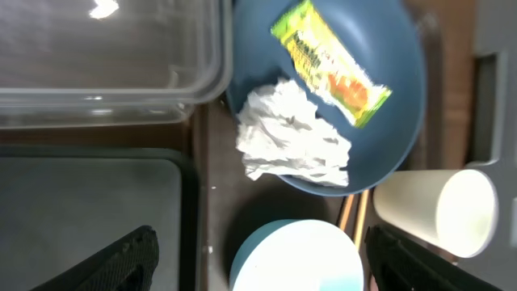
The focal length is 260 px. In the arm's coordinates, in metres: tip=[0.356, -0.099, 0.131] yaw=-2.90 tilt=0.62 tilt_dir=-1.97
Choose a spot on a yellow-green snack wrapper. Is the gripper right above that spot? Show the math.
Yellow-green snack wrapper: at (334, 77)
Where the gripper would land: (196, 189)
Gap right in the picture ≈ 0.128 m
Gap up in the picture ≈ 0.105 m
Picture right, in the arm's axes = (cos(yaw), sin(yaw)) = (cos(-2.90), sin(-2.90)) = (-0.971, -0.239)
Picture up, in the arm's axes = (-sin(yaw), cos(yaw)) = (0.239, -0.971)
Move = gap right × picture right + gap up × picture up = 0.128 × (-0.971, -0.239) + 0.105 × (0.239, -0.971) = (-0.099, -0.133) m
Goal = tip + move = (0.356, -0.099) + (-0.099, -0.133) = (0.257, -0.232) m
Distance to move = √((-0.099)² + (-0.133)²) = 0.166 m
Lined up (within 0.02 m)? 0.166 ≥ 0.02, so no
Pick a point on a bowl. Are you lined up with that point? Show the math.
Bowl: at (370, 24)
Where the gripper would land: (196, 189)
Gap right in the picture ≈ 0.162 m
Gap up in the picture ≈ 0.160 m
Picture right, in the arm's axes = (cos(yaw), sin(yaw)) = (cos(-2.90), sin(-2.90)) = (-0.971, -0.239)
Picture up, in the arm's axes = (-sin(yaw), cos(yaw)) = (0.239, -0.971)
Move = gap right × picture right + gap up × picture up = 0.162 × (-0.971, -0.239) + 0.160 × (0.239, -0.971) = (-0.119, -0.194) m
Goal = tip + move = (0.356, -0.099) + (-0.119, -0.194) = (0.237, -0.293) m
Distance to move = √((-0.119)² + (-0.194)²) = 0.228 m
Lined up (within 0.02 m)? 0.228 ≥ 0.02, so no
